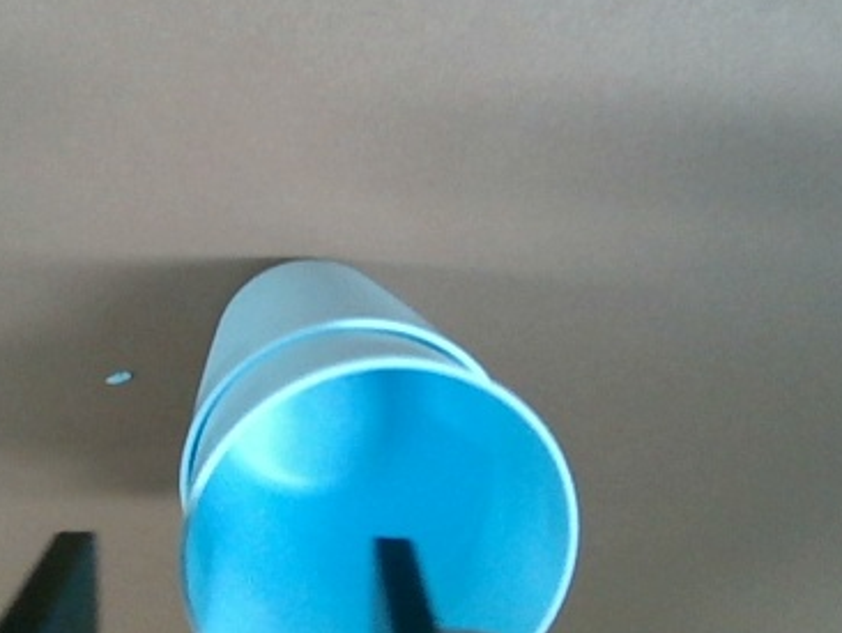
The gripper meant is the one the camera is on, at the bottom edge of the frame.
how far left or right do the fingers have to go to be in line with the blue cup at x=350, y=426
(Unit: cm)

right 2.9 cm

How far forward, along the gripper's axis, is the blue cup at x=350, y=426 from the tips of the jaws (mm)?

107 mm

